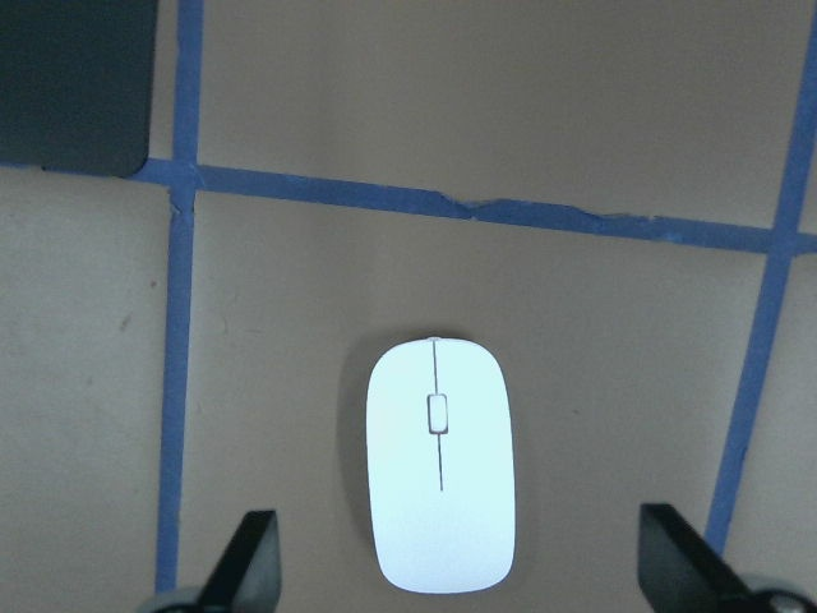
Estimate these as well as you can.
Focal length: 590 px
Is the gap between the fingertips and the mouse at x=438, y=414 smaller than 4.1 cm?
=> No.
